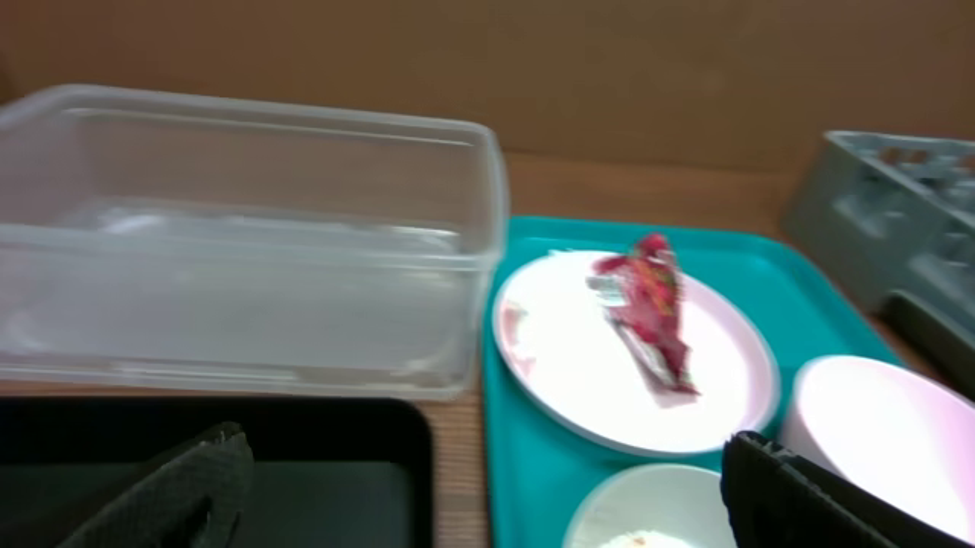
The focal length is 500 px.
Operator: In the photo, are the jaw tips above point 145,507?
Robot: Yes.
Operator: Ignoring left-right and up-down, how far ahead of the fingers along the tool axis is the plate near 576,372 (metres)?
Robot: 0.192 meters.
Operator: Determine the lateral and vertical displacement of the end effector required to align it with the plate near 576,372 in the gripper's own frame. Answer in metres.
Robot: 0.057 meters to the right; 0.127 meters down.
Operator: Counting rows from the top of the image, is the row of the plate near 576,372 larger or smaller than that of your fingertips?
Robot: Smaller.
